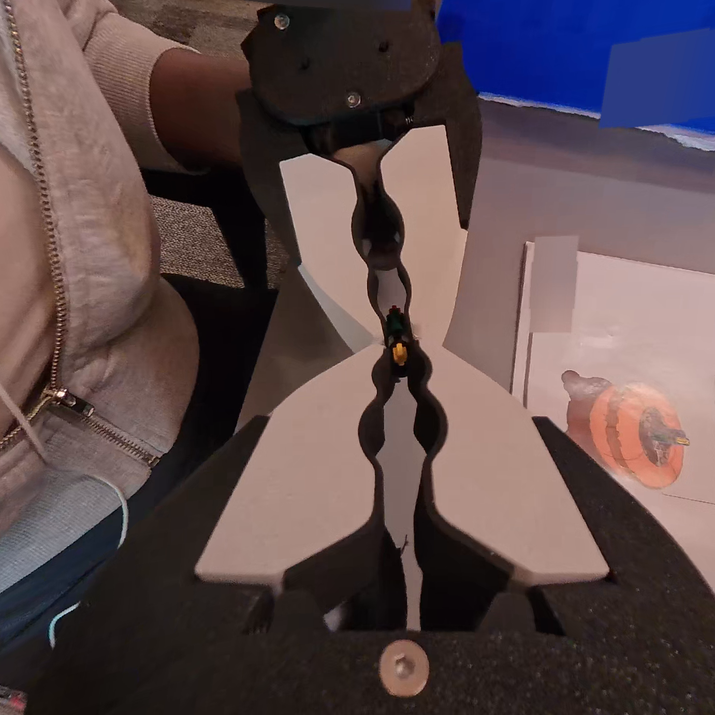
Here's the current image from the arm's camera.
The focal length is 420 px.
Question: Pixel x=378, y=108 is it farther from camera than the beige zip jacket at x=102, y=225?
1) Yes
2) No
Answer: 2

